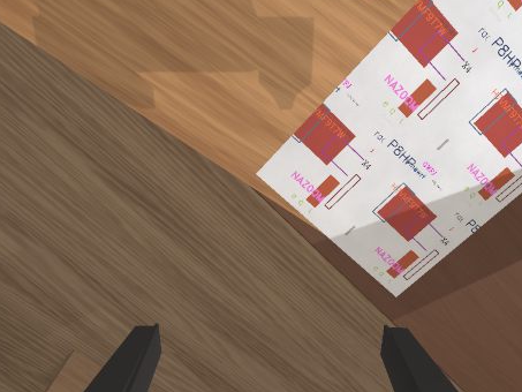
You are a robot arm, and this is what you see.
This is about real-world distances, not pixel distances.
the point at x=481, y=205–the point at x=305, y=372 distance ... 1.359 metres
viewer distance to the point at x=428, y=225 ... 0.413 metres
range to the point at x=47, y=10 ... 0.353 metres
the point at x=340, y=303 depth ... 1.468 metres
est. distance the point at x=340, y=303 to the point at x=228, y=96 ... 1.242 metres
the point at x=305, y=372 distance from viewpoint ... 1.572 metres
lens-to-point at x=112, y=250 distance ... 1.406 metres
